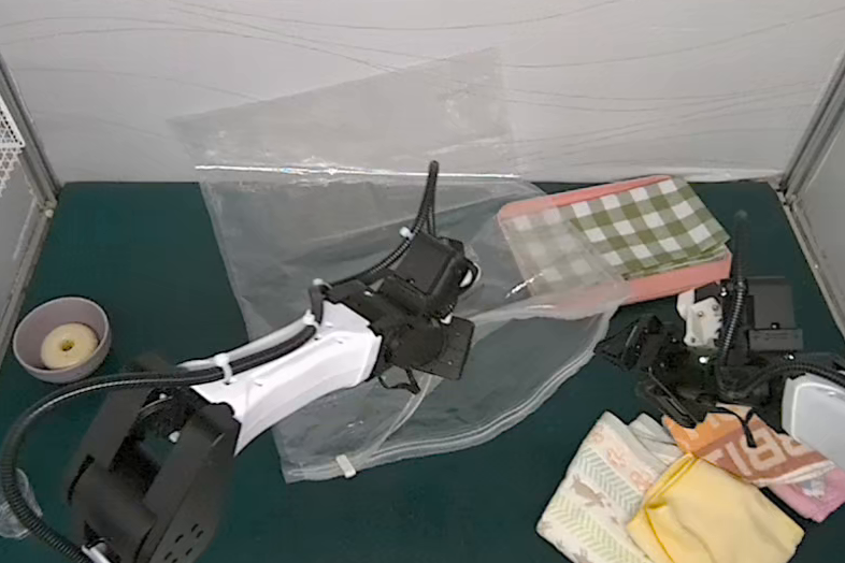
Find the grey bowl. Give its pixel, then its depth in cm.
(59, 342), 100.8 cm
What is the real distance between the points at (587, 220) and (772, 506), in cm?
47.3
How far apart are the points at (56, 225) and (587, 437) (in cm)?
82.8
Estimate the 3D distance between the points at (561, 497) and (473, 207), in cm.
45.5
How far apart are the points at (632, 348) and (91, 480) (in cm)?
55.4
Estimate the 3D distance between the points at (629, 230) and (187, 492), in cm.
85.9
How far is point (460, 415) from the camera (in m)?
0.963
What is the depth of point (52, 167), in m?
1.233
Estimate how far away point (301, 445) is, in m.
0.923
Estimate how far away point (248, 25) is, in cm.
106.3
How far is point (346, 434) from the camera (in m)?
0.928
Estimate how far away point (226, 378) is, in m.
0.539
